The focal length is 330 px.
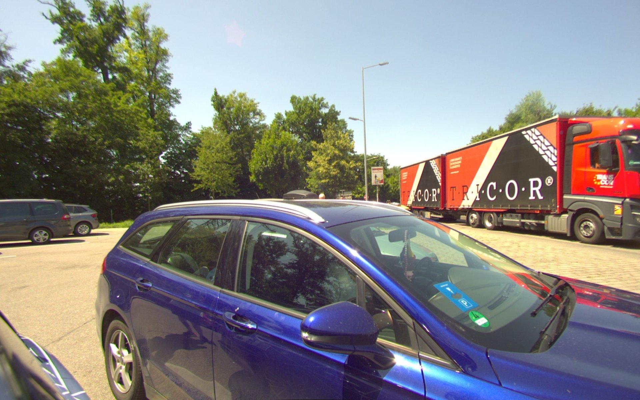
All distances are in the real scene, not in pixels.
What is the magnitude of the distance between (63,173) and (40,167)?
3.74 m

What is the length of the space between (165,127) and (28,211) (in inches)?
1035

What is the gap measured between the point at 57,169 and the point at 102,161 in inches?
188

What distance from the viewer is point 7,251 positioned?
1111cm

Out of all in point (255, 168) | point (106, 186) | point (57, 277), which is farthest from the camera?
point (255, 168)

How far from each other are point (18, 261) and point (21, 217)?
4.27m

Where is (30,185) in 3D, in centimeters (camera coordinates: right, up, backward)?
(-1827, 83, -2138)

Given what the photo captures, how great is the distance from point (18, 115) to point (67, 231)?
14.2 m

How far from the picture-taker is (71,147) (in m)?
24.5

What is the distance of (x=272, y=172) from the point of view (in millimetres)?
35452

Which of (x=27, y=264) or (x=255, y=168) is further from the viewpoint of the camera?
(x=255, y=168)

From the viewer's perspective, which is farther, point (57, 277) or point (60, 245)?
point (60, 245)

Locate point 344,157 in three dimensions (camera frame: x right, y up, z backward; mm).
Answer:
(2197, 2992, -24605)

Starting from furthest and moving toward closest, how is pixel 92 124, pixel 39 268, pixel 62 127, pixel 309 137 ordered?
1. pixel 309 137
2. pixel 92 124
3. pixel 62 127
4. pixel 39 268

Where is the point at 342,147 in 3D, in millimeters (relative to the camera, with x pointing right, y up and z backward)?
(2011, 3718, -24525)

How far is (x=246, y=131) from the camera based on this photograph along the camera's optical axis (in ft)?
164

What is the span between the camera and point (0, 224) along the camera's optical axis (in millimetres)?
11906

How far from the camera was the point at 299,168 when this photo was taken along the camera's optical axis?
36.4 meters

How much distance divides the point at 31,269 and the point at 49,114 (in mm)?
22760

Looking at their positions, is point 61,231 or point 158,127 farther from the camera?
point 158,127

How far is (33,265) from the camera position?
27.4 feet

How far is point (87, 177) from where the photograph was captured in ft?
80.4

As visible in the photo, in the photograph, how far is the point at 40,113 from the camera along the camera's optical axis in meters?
26.2
